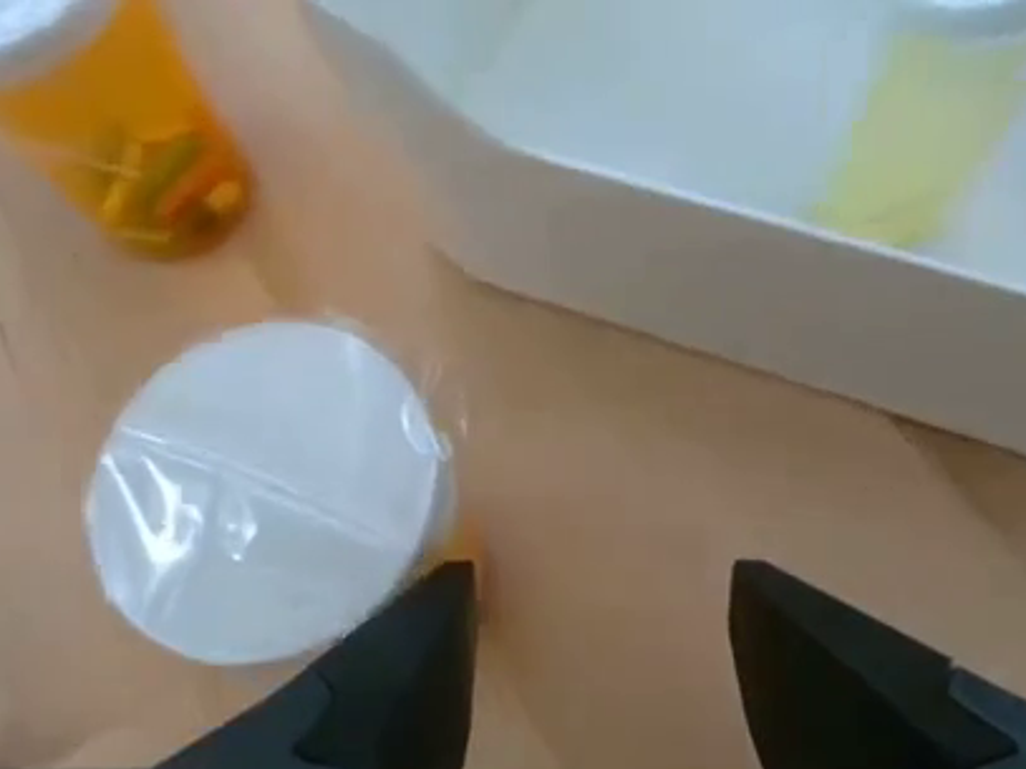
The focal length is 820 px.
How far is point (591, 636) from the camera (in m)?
0.16
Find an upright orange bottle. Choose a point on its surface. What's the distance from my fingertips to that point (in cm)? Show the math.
Where the fingertips would meet: at (619, 594), depth ≈ 10.9 cm
Upright orange bottle: at (263, 492), depth ≈ 10.1 cm
Forward = object depth - fingertip depth = 10.1 - 10.9 = -0.8 cm
Right of the fingertips ≈ -4.5 cm
Down from the fingertips ≈ -1.4 cm
Distance = √(forward² + right² + down²) = √((-0.8)² + (-4.5)² + (-1.4)²) = 4.8 cm
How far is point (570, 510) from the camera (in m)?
0.17
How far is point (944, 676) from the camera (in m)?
0.07
